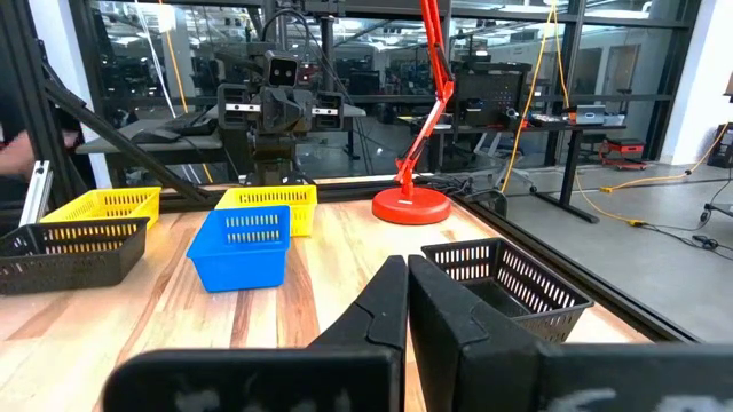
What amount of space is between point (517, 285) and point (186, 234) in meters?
0.516

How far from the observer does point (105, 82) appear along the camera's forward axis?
10.307 ft

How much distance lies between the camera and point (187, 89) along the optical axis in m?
3.310

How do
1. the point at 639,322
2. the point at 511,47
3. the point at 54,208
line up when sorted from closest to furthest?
the point at 639,322
the point at 54,208
the point at 511,47

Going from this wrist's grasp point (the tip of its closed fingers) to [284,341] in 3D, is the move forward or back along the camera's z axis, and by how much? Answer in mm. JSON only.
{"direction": "forward", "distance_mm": 259}

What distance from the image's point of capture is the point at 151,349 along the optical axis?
1.157ft

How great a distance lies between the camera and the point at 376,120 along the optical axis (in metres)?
3.600

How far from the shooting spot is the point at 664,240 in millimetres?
2633

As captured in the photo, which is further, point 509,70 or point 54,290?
point 509,70

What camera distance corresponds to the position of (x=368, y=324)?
0.064m

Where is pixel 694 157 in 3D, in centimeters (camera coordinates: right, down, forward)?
(381.5, -57.4, 435.1)

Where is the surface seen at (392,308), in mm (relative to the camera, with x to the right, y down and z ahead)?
(3, 20, 70)

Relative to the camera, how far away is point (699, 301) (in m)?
1.932

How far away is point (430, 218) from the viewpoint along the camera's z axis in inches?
25.93

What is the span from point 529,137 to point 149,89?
12.341ft

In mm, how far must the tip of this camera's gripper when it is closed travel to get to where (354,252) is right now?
452

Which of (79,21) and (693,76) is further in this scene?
(693,76)

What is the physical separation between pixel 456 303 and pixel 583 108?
3.195 metres

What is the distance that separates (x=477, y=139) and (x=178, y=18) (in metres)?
2.875

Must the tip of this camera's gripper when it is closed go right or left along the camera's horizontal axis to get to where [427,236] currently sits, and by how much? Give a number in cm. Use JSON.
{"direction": "right", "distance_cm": 7.8}

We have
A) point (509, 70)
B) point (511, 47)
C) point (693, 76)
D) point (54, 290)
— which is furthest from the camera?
point (693, 76)

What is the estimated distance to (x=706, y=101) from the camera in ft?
13.606

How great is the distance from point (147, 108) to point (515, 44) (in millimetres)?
3568

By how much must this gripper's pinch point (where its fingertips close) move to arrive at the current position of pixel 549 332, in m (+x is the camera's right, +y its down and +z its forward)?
(0.153, 0.100, 0.235)

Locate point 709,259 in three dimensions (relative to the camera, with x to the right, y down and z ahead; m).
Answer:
(2.175, 0.349, 2.372)

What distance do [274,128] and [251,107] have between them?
4.4 cm

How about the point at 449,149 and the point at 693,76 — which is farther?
the point at 693,76
